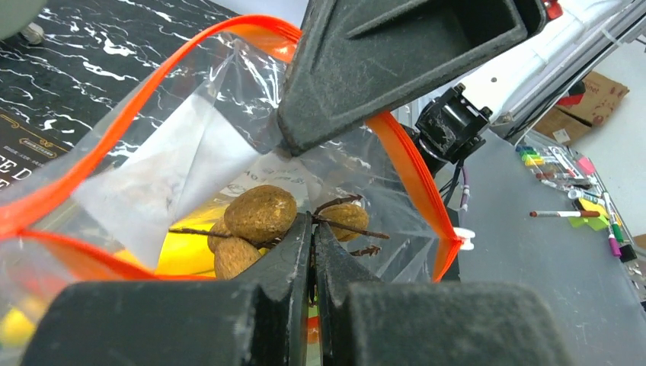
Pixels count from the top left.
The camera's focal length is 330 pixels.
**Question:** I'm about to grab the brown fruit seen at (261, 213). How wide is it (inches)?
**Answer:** 1.1

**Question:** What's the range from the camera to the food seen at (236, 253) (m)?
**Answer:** 0.125

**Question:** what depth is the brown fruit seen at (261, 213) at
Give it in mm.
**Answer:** 126

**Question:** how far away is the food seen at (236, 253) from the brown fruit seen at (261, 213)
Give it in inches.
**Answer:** 0.7

